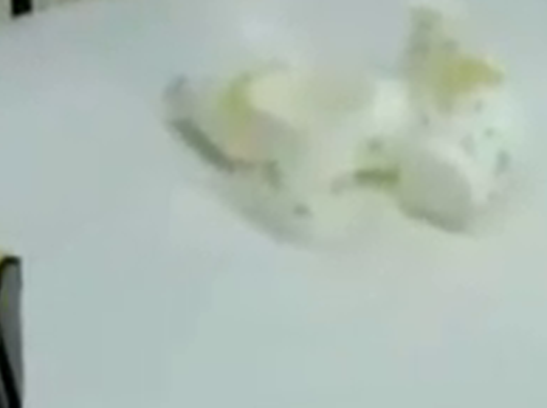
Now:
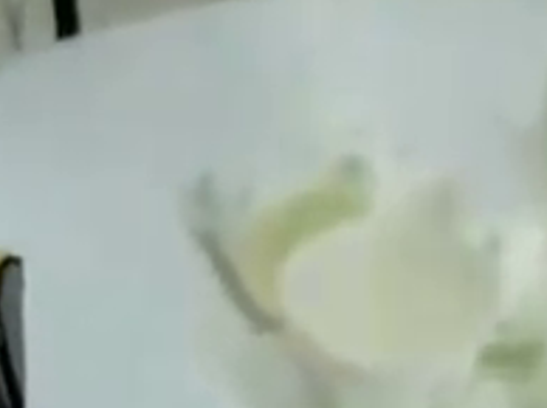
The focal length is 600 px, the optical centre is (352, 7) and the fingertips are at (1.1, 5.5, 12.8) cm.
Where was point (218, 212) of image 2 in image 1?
[189, 103]
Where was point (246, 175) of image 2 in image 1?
[209, 81]
